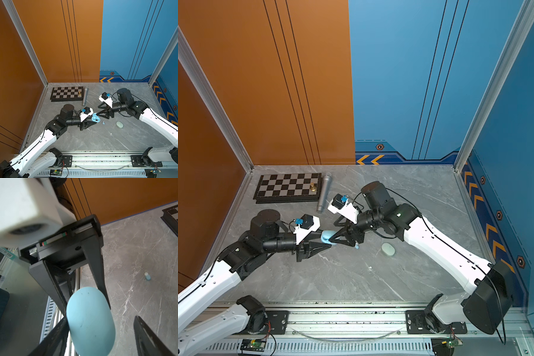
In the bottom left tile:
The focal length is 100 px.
Operator: How far must the fingertips go to be at the light blue charging case at (90, 321) (centimeters)? No need to be exact.
Robot: About 1 cm
